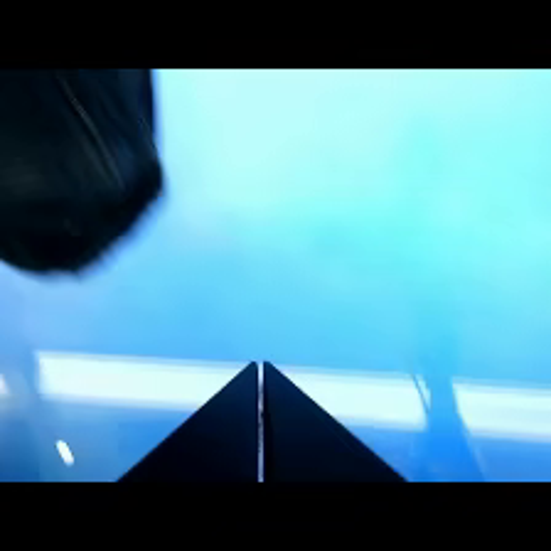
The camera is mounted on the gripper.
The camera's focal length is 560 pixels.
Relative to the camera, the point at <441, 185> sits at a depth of 0.266 meters.
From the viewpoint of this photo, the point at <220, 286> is 0.299 meters away.
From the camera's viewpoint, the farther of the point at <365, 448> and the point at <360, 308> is the point at <360, 308>.
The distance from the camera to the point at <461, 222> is 0.268 meters.
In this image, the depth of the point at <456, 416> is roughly 0.290 meters.
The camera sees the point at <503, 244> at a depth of 0.266 meters.
